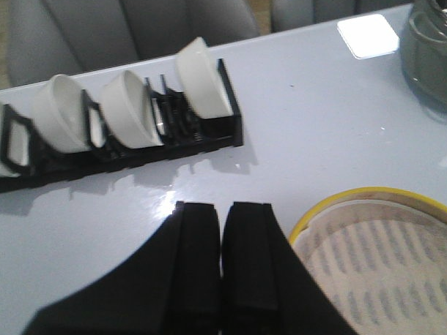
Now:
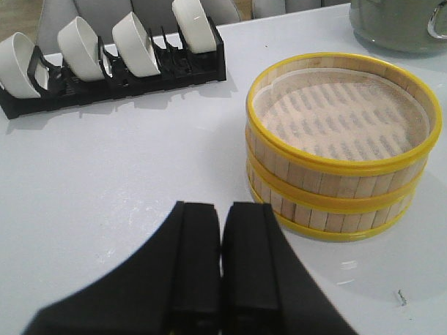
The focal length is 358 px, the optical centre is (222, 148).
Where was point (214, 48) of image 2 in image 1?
[228, 114]
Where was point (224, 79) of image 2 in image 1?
[241, 144]
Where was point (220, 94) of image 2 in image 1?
[236, 168]
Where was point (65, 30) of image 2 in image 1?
[40, 99]
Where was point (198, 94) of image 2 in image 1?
[211, 166]
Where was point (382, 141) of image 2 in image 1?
out of view
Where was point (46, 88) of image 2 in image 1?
[25, 162]
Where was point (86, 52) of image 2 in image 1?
[66, 132]
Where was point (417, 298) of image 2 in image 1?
out of view
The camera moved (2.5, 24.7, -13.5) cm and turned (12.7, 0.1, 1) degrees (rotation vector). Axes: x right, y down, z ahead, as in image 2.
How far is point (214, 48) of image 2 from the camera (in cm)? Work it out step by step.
Match in image 1: (228, 114)
Lens distortion: small
Without the rotation = (228, 114) rotated by (-12.7, -0.1, -1) degrees = (227, 194)
Shift in y = 194 - 48 = 146 px
Pixels from centre = 194 - 148 = 46 px
Depth = (focal length * move down - pixels from centre * move ahead) / shift = (358 * 24.7 - 46 * (-13.5)) / 146 = (8842.6 - (-621)) / 146 = 9463.6 / 146 = 64.8 cm
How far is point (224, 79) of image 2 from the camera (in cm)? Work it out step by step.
Match in image 1: (241, 144)
Lens distortion: small
Without the rotation = (241, 144) rotated by (-12.7, -0.1, -1) degrees = (241, 224)
Shift in y = 224 - 79 = 145 px
Pixels from centre = 224 - 148 = 76 px
Depth = (focal length * move down - pixels from centre * move ahead) / shift = (358 * 24.7 - 76 * (-13.5)) / 145 = (8842.6 - (-1026)) / 145 = 9868.6 / 145 = 68.1 cm
